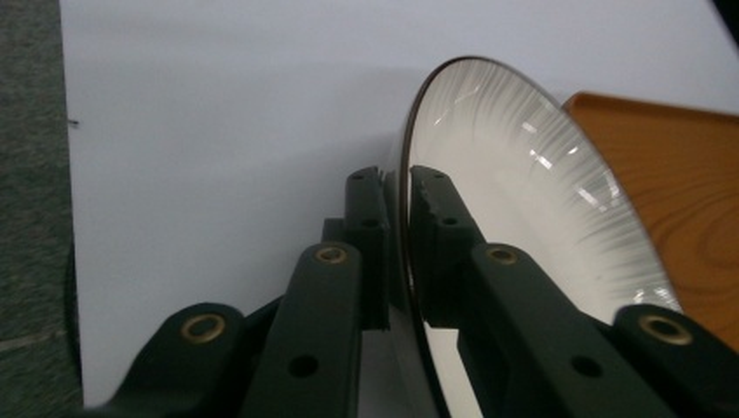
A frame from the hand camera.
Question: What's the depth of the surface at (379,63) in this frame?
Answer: Approximately 17.8 cm

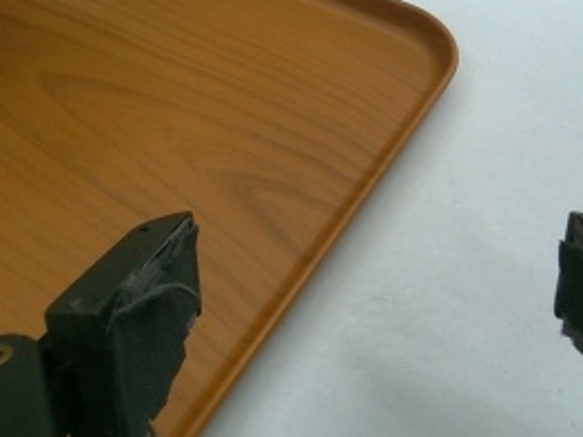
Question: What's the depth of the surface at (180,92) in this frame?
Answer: Approximately 20.6 cm

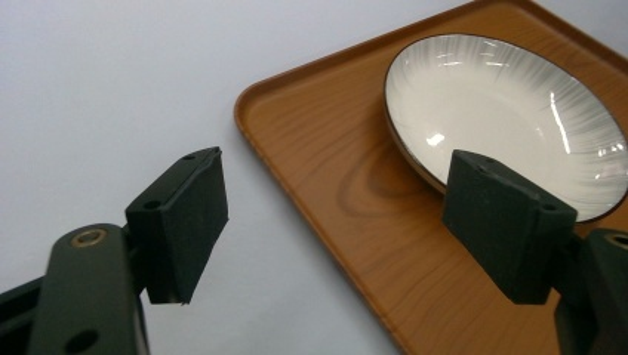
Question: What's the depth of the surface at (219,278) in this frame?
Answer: Approximately 17.9 cm

